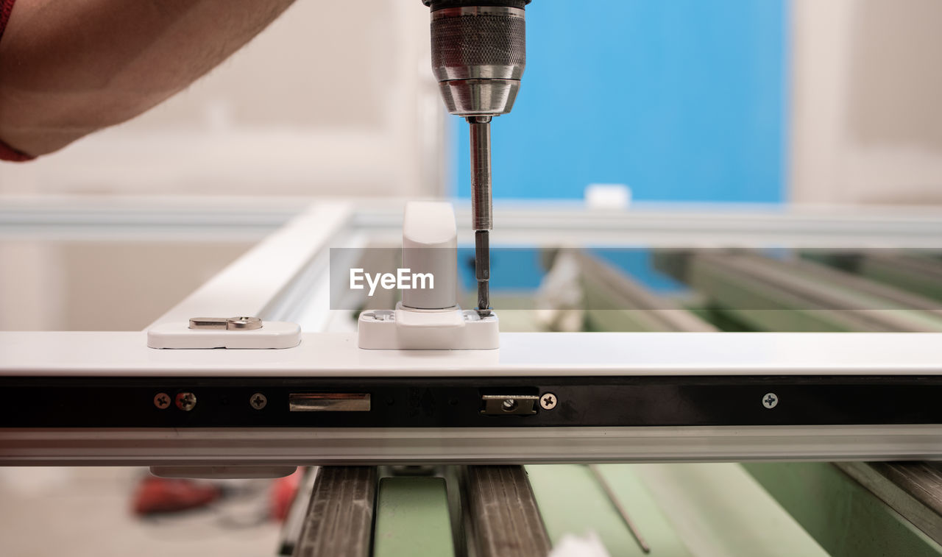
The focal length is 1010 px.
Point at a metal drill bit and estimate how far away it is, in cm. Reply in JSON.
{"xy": [480, 204], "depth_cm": 48.0}
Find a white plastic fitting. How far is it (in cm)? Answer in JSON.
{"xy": [429, 304], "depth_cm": 48.8}
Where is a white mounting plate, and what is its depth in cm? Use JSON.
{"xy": [224, 336], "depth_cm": 48.6}
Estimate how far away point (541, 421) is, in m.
0.464
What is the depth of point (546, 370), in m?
0.456
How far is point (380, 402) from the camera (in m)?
0.457
